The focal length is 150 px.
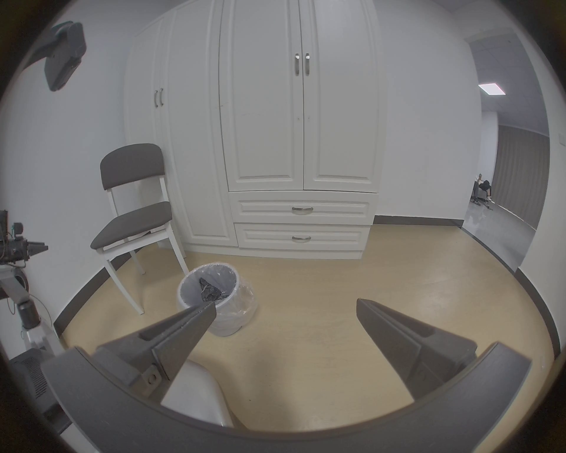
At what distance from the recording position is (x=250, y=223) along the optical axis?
2.872 ft

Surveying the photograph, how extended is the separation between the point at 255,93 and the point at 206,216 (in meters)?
0.727

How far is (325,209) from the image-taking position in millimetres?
773

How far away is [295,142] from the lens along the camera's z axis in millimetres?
649

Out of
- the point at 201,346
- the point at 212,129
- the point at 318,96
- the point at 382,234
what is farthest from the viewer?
the point at 382,234

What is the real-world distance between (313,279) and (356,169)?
0.614 m

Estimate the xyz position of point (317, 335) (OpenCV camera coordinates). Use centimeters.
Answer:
(13.9, 43.6, 53.1)

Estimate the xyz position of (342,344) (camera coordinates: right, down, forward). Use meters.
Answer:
(0.230, 0.457, 0.484)

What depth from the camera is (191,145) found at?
27.02 inches

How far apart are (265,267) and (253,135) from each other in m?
0.725

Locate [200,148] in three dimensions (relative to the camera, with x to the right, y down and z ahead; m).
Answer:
(-0.433, -0.411, 0.692)

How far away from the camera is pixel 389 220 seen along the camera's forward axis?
1327 millimetres

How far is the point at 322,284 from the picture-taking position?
2.547 ft

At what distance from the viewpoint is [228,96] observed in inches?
22.08

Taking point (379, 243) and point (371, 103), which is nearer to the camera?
point (371, 103)

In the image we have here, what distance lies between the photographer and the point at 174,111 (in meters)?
0.592

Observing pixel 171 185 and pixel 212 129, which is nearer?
pixel 212 129

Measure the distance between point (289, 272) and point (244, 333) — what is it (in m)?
0.413

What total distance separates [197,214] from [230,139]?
49.6cm

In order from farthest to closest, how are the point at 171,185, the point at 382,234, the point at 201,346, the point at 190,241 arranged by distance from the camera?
the point at 382,234 → the point at 190,241 → the point at 171,185 → the point at 201,346

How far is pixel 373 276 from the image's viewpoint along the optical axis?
788 mm

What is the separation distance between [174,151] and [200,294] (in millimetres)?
776

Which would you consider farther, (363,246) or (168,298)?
(363,246)
